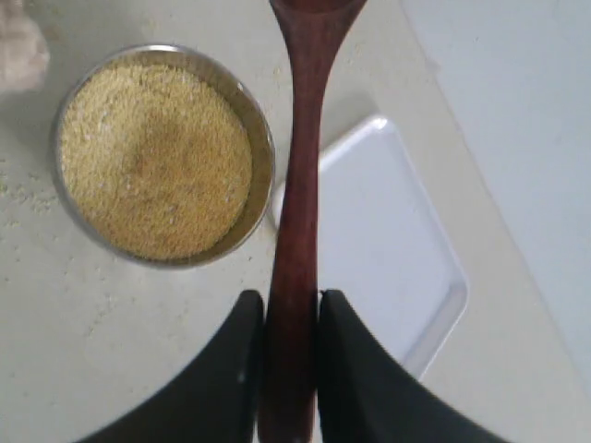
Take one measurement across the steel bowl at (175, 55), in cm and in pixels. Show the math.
True span ≈ 13.7 cm
Edge pixels: (52, 155), (273, 155)
Span in the image = 273 - 52 = 221 px
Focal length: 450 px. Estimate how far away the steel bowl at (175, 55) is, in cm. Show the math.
Depth = focal length · true span / span in the image = 450 · 13.7 / 221 = 27.9 cm
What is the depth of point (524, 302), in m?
0.650
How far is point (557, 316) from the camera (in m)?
0.685
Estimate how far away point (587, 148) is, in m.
0.500
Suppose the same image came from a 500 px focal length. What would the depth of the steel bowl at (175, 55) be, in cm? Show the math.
Depth = focal length · true span / span in the image = 500 · 13.7 / 221 = 31.0 cm
